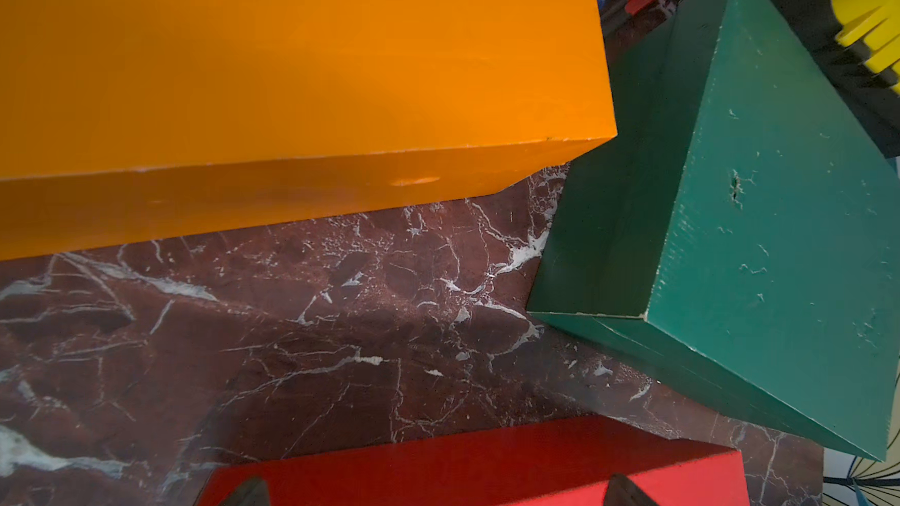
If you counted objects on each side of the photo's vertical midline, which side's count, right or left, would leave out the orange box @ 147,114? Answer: right
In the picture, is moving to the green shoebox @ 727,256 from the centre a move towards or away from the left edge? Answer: away from
